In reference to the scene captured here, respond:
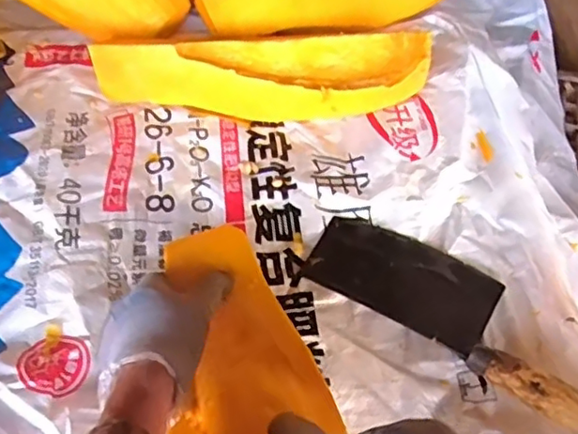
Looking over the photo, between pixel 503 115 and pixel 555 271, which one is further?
pixel 503 115

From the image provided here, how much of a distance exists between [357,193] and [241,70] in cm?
19.0

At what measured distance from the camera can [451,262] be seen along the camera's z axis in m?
0.57

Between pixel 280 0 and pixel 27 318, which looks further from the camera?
pixel 280 0

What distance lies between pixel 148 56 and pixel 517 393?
1.567 ft

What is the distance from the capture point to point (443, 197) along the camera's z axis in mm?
615

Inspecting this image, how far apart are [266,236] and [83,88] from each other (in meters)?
0.27

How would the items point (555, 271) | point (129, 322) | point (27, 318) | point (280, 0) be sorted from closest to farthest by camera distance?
point (129, 322) → point (27, 318) → point (555, 271) → point (280, 0)

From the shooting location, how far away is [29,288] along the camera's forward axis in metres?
0.52

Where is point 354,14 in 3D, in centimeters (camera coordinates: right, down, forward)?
(8.0, -24.8, 74.9)

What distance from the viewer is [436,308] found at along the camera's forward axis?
564mm

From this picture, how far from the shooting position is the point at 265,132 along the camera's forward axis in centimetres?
65.9

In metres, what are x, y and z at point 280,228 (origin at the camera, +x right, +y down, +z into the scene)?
(-0.009, 0.011, 0.598)

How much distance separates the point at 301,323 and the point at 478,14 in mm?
520

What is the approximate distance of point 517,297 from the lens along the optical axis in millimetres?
567

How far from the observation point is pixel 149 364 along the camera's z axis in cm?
40.5

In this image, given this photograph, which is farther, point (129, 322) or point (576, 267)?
point (576, 267)

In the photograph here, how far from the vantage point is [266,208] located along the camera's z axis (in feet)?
1.98

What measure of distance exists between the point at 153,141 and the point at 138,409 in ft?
1.07

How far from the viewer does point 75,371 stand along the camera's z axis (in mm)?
488

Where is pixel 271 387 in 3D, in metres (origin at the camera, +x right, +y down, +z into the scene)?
(-0.014, 0.135, 0.483)

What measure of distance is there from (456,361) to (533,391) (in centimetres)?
6.8

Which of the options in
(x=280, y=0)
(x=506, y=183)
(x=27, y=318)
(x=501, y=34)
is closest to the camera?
(x=27, y=318)
